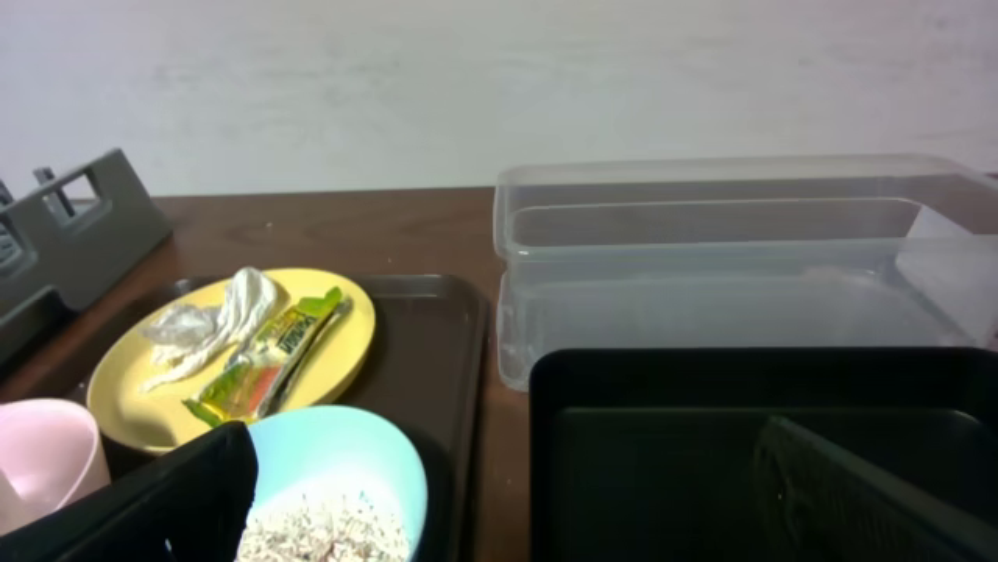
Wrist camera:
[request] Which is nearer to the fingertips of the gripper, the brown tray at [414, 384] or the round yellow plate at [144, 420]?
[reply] the brown tray
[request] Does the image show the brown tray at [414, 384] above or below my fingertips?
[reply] above
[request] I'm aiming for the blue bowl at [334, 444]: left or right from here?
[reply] left
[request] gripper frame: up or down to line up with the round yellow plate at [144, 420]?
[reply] down
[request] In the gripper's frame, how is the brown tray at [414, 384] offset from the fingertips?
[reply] 2.1 inches left, 5.2 inches down, 8.0 inches forward
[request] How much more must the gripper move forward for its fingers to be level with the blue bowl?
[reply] 5.0 inches
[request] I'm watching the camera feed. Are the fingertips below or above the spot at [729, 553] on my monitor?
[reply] above
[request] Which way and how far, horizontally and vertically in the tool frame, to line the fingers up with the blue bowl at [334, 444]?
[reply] 3.2 inches left, 4.4 inches down
